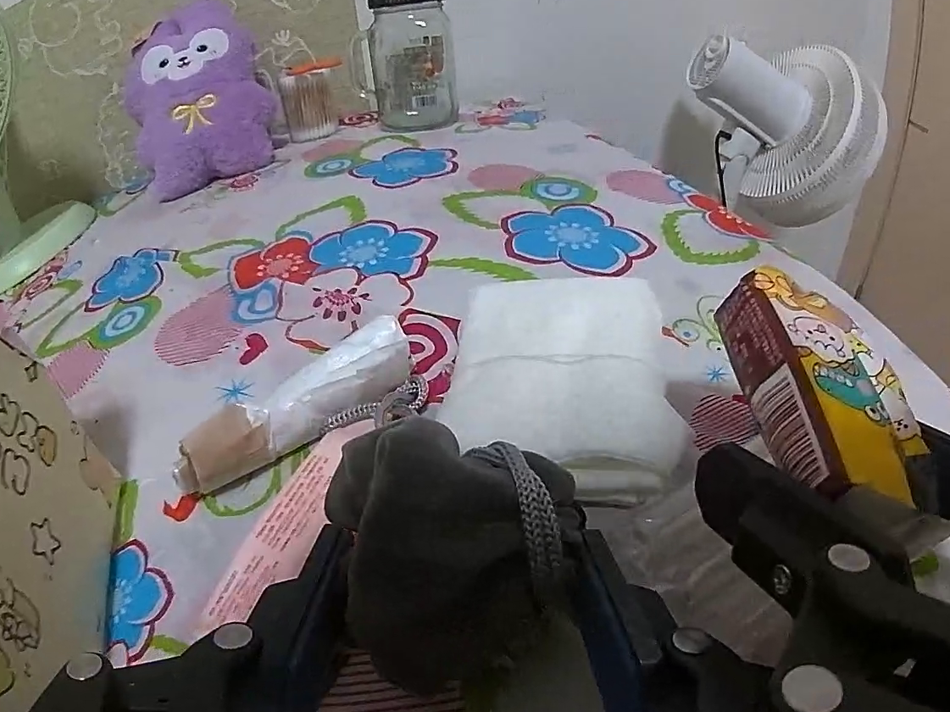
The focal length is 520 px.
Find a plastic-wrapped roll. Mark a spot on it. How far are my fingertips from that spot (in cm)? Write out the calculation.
Where the fingertips would meet: pixel (455, 539), depth ~ 13.1 cm
Plastic-wrapped roll: pixel (317, 397), depth ~ 16.6 cm
Ahead = object depth - fingertip depth = 16.6 - 13.1 = 3.5 cm
Right of the fingertips ~ -4.5 cm
Down from the fingertips ~ -3.7 cm
Total distance = sqrt(ahead**2 + right**2 + down**2) = sqrt(3.5**2 + (-4.5)**2 + (-3.7)**2) = 6.8 cm
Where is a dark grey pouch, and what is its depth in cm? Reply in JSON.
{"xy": [444, 558], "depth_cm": 9.6}
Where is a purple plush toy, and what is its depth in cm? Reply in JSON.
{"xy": [198, 100], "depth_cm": 37.7}
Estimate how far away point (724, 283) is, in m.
0.235
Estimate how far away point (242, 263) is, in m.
0.291
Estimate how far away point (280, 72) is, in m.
0.488
